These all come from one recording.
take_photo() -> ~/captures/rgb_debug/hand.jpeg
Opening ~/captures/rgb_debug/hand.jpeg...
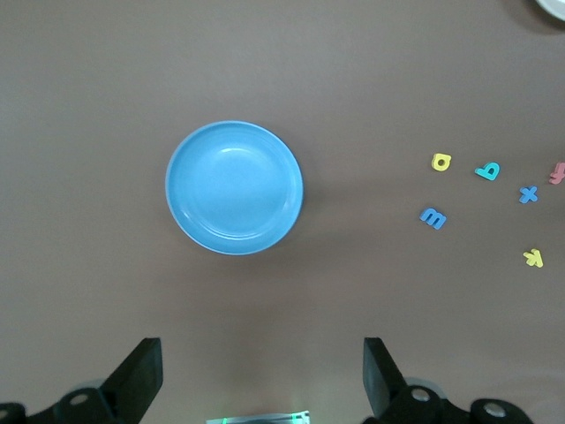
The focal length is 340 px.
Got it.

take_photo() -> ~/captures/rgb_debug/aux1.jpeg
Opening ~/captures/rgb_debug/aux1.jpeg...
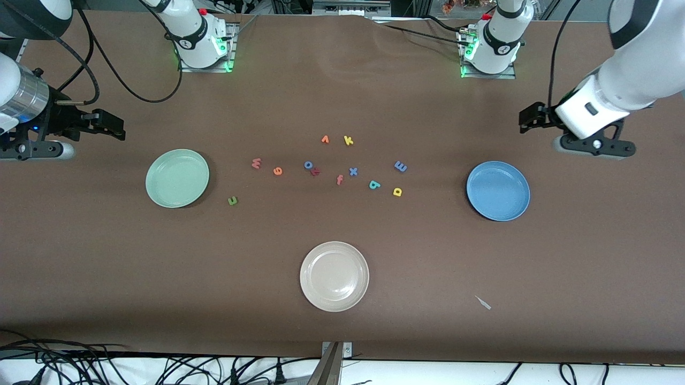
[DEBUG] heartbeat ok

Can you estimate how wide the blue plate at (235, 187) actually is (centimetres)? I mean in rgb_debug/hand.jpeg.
19.8 cm
